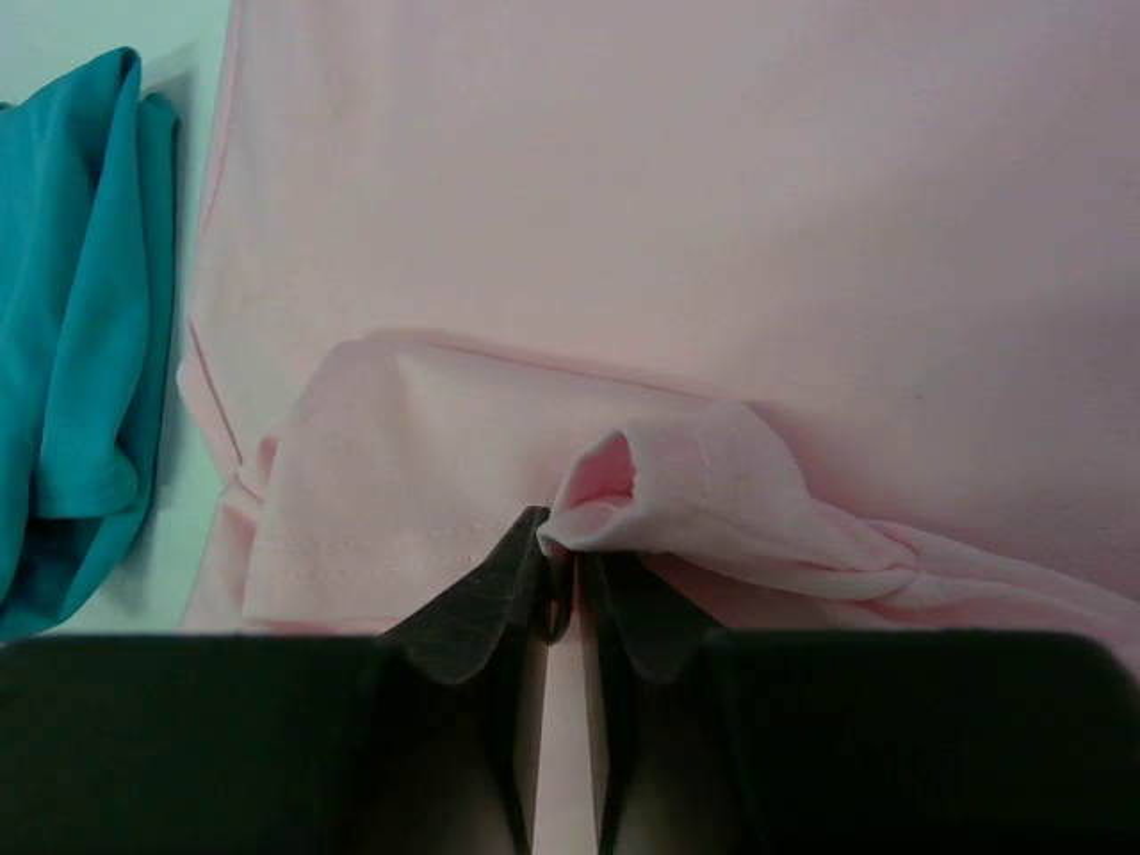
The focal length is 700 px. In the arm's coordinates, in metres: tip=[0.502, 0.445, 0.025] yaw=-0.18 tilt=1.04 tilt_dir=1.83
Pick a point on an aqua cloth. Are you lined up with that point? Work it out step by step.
Aqua cloth: at (84, 146)
Spot straight below the gripper: (574, 510)
Error right in the image ≈ -0.188 m
Error up in the image ≈ 0.118 m
Image right, in the arm's axes = (cos(yaw), sin(yaw)) = (cos(-0.18), sin(-0.18)) = (0.984, -0.179)
Image up, in the arm's axes = (-sin(yaw), cos(yaw)) = (0.179, 0.984)
Move = error right × image right + error up × image up = -0.188 × (0.984, -0.179) + 0.118 × (0.179, 0.984) = (-0.164, 0.150) m
Target = tip + move = (0.502, 0.445) + (-0.164, 0.150) = (0.338, 0.595) m
Distance to move = √((-0.164)² + 0.150²) = 0.222 m
Lined up (within 0.02 m)? 0.222 ≥ 0.02, so no
